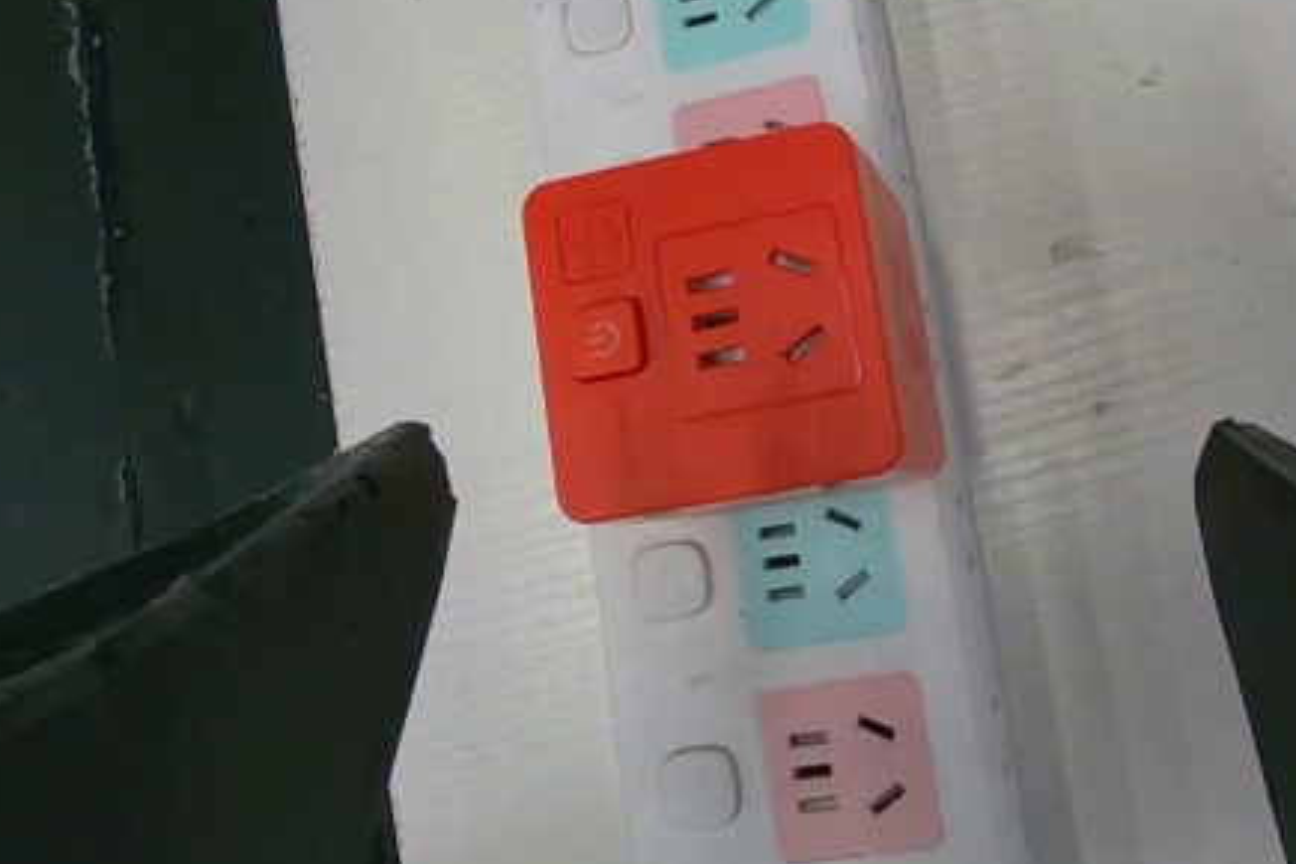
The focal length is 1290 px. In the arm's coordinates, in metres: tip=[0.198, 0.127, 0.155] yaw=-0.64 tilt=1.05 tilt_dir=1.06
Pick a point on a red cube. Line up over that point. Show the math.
Red cube: at (719, 323)
Going straight down, the gripper lands at: (917, 467)
Error right in the picture ~ -0.030 m
Error up in the picture ~ 0.024 m
Picture right, in the arm's axes = (cos(yaw), sin(yaw)) = (cos(-0.64), sin(-0.64)) = (0.802, -0.597)
Picture up, in the arm's axes = (-sin(yaw), cos(yaw)) = (0.597, 0.802)
Move = error right * picture right + error up * picture up = -0.030 * (0.802, -0.597) + 0.024 * (0.597, 0.802) = (-0.010, 0.037) m
New position = tip + move = (0.198, 0.127) + (-0.010, 0.037) = (0.188, 0.164) m
Length of the move = sqrt((-0.010)**2 + 0.037**2) = 0.038 m
Already lined up (within 0.02 m)? 0.038 >= 0.02, so no
